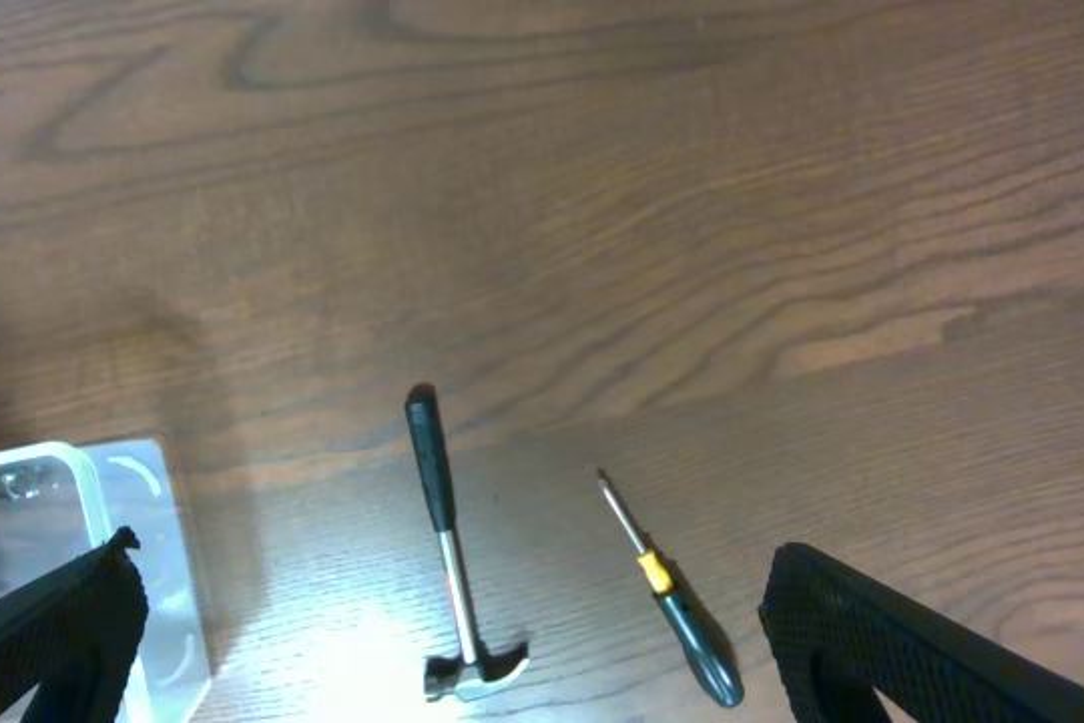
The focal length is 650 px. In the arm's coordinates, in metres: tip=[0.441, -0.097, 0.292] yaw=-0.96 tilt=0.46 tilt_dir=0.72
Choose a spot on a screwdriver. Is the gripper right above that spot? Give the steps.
Screwdriver: at (715, 671)
Going straight down, the gripper lands at: (477, 430)
Error right in the picture ~ 0.138 m
Error up in the picture ~ -0.137 m
Picture right, in the arm's axes = (cos(yaw), sin(yaw)) = (cos(-0.96), sin(-0.96)) = (0.574, -0.819)
Picture up, in the arm's axes = (-sin(yaw), cos(yaw)) = (0.819, 0.574)
Move = error right * picture right + error up * picture up = 0.138 * (0.574, -0.819) + (-0.137) * (0.819, 0.574) = (-0.033, -0.192) m
New position = tip + move = (0.441, -0.097) + (-0.033, -0.192) = (0.408, -0.289) m
Length of the move = sqrt((-0.033)**2 + (-0.192)**2) = 0.195 m
Lined up (within 0.02 m)? 0.195 >= 0.02, so no
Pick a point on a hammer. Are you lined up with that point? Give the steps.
Hammer: at (468, 675)
Going straight down, the gripper lands at: (477, 430)
Error right in the picture ~ -0.004 m
Error up in the picture ~ -0.147 m
Picture right, in the arm's axes = (cos(yaw), sin(yaw)) = (cos(-0.96), sin(-0.96)) = (0.574, -0.819)
Picture up, in the arm's axes = (-sin(yaw), cos(yaw)) = (0.819, 0.574)
Move = error right * picture right + error up * picture up = -0.004 * (0.574, -0.819) + (-0.147) * (0.819, 0.574) = (-0.123, -0.081) m
New position = tip + move = (0.441, -0.097) + (-0.123, -0.081) = (0.318, -0.178) m
Length of the move = sqrt((-0.123)**2 + (-0.081)**2) = 0.147 m
Lined up (within 0.02 m)? 0.147 >= 0.02, so no
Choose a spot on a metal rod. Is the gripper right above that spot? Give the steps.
Metal rod: at (464, 619)
Going straight down, the gripper lands at: (477, 430)
Error right in the picture ~ -0.007 m
Error up in the picture ~ -0.115 m
Picture right, in the arm's axes = (cos(yaw), sin(yaw)) = (cos(-0.96), sin(-0.96)) = (0.574, -0.819)
Picture up, in the arm's axes = (-sin(yaw), cos(yaw)) = (0.819, 0.574)
Move = error right * picture right + error up * picture up = -0.007 * (0.574, -0.819) + (-0.115) * (0.819, 0.574) = (-0.098, -0.060) m
New position = tip + move = (0.441, -0.097) + (-0.098, -0.060) = (0.343, -0.157) m
Length of the move = sqrt((-0.098)**2 + (-0.060)**2) = 0.115 m
Lined up (within 0.02 m)? 0.115 >= 0.02, so no
